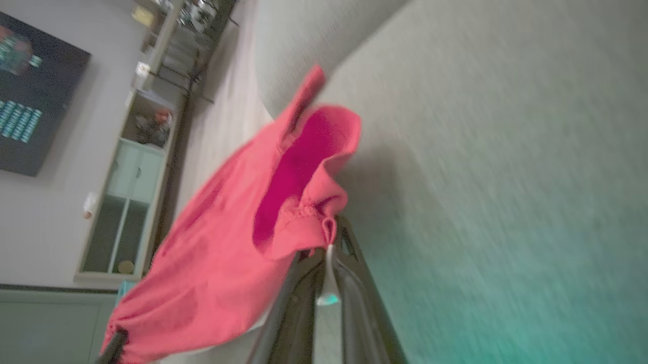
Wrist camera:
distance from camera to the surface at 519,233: 0.09 metres
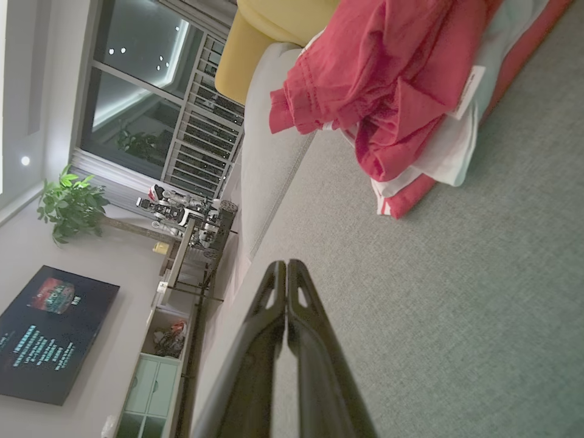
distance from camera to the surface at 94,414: 2.04 metres
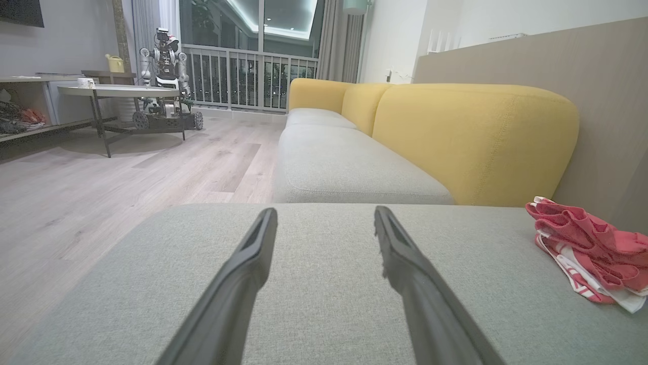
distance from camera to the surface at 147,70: 2.43 metres
